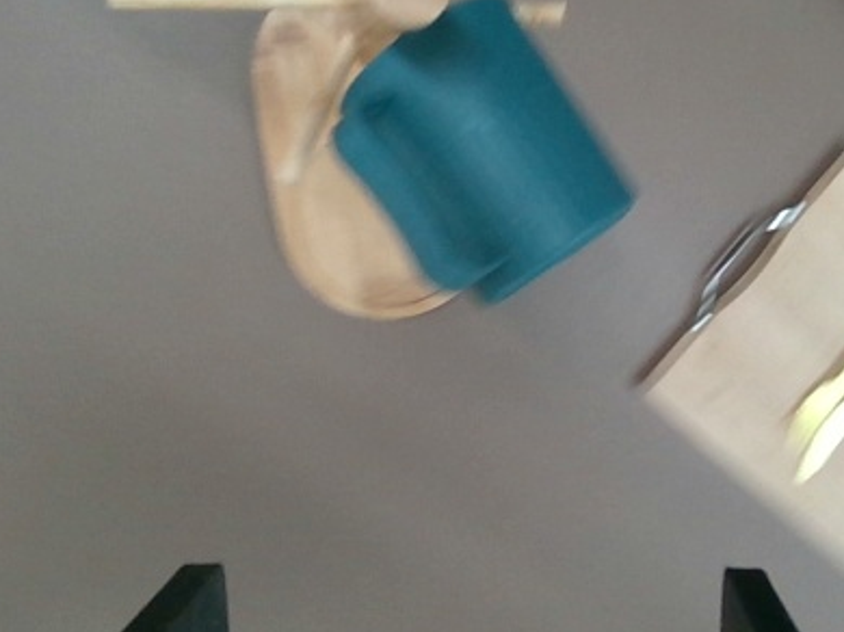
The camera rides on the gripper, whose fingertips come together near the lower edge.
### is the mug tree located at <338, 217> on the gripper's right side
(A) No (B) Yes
(A) No

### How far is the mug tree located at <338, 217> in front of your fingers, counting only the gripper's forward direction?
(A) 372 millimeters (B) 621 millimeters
(A) 372 millimeters

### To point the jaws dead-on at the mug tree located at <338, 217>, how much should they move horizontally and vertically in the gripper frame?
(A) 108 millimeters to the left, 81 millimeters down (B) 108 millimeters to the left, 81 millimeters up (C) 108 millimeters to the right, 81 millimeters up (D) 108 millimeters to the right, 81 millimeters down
(B) 108 millimeters to the left, 81 millimeters up

